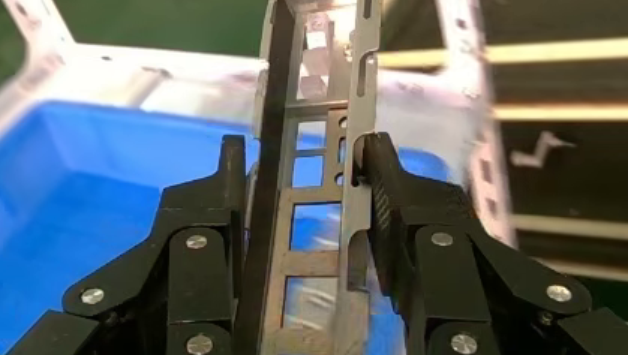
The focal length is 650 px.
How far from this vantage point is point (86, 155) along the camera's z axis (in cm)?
57.2

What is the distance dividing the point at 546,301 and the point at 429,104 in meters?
0.490

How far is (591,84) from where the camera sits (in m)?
0.972

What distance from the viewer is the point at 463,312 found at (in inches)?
4.04

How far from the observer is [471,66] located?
552mm

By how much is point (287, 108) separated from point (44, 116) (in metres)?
0.435

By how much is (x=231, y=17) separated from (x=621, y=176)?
270.8 cm

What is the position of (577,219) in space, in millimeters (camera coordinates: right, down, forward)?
(477, 75, 1224)

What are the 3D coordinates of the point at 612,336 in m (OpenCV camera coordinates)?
(0.044, 0.024, 0.102)

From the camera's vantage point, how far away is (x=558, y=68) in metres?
0.986

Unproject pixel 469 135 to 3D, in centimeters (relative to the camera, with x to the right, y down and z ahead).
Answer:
(12.8, -3.5, 55.0)

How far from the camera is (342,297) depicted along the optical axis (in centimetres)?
14.7

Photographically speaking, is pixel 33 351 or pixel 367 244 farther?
pixel 367 244

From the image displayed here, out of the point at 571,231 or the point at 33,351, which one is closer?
the point at 33,351

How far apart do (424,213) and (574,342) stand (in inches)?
1.53

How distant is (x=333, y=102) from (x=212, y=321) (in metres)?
0.097

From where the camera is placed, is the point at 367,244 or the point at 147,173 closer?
the point at 367,244

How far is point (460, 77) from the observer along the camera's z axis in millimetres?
564

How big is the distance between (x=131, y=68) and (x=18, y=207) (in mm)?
236

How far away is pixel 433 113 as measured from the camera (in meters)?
0.579

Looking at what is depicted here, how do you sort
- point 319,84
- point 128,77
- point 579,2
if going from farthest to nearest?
point 579,2
point 128,77
point 319,84

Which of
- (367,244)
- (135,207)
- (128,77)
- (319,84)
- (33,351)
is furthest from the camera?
(128,77)

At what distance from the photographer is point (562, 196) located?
1272 mm
